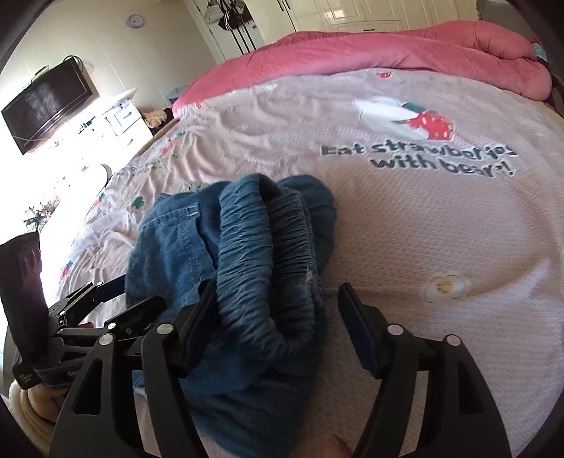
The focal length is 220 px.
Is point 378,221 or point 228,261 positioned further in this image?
point 378,221

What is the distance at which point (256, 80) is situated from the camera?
0.540 metres

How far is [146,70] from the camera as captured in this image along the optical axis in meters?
1.473

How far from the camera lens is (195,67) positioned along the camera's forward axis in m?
2.119

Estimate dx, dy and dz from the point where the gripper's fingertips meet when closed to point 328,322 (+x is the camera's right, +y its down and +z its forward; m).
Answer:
(0.029, 0.020, -0.004)

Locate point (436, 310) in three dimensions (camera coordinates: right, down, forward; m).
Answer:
(0.096, 0.048, 0.101)

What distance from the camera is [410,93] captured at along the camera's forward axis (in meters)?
0.270

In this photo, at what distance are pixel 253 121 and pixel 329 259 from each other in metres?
0.340

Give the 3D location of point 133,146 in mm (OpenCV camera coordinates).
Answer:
(-1105, -649, 1257)

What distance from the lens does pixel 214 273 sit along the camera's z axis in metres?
0.135

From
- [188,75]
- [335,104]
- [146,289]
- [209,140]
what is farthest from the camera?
[188,75]

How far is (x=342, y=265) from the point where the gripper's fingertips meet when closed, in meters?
0.050

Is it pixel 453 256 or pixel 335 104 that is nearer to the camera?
pixel 453 256

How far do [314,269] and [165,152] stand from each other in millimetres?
561

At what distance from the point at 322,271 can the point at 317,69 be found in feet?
1.836

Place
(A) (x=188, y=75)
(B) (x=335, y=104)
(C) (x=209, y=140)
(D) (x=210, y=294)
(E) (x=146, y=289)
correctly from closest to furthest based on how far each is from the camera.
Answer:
(D) (x=210, y=294), (E) (x=146, y=289), (B) (x=335, y=104), (C) (x=209, y=140), (A) (x=188, y=75)

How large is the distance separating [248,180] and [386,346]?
107 mm

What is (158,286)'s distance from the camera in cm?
15.5

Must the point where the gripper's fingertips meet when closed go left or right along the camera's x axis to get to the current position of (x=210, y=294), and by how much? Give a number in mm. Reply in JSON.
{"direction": "left", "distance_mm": 35}

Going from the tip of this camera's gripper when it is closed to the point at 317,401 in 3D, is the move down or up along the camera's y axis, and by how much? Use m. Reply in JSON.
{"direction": "down", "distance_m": 0.061}

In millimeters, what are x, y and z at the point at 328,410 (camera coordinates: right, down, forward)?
(27, 102, 89)

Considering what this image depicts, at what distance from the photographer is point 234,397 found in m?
0.088

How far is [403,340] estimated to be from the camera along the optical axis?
0.063 meters

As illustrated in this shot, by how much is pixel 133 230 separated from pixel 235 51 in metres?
3.419

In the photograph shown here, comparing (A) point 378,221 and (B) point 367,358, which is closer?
(B) point 367,358

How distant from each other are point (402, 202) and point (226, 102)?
582 mm

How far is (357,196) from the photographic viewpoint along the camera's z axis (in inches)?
7.32
